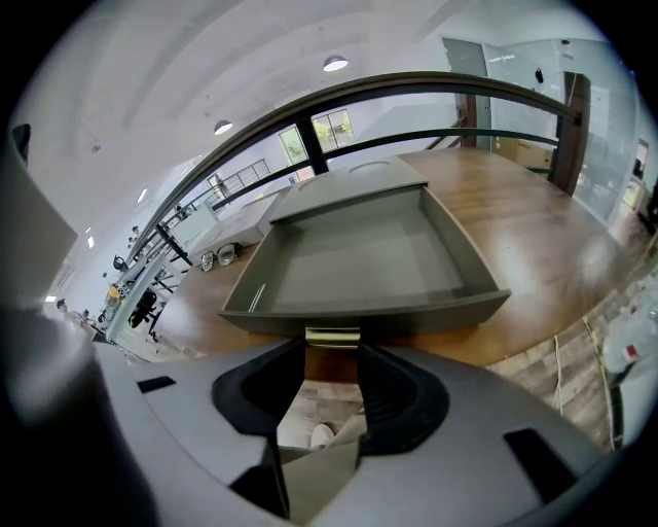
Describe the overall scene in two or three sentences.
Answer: A gripper reaches toward an empty, grey, open-topped drawer or box on a wooden tabletop, with a shiny gold-coloured tab at its front. Behind the table is a dark railing, and beyond it a bright indoor space with white walls, windows and ceiling lights. A pair of glasses or goggles lies on the table to the left.
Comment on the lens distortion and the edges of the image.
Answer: The image has strong fisheye distortion, with straight lines bowed and the corners blacked out.
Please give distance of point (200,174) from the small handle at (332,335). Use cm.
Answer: Around 97.3 centimeters.
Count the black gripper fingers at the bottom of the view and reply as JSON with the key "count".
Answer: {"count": 2}
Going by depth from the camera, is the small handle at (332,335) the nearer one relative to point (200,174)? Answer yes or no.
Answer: yes
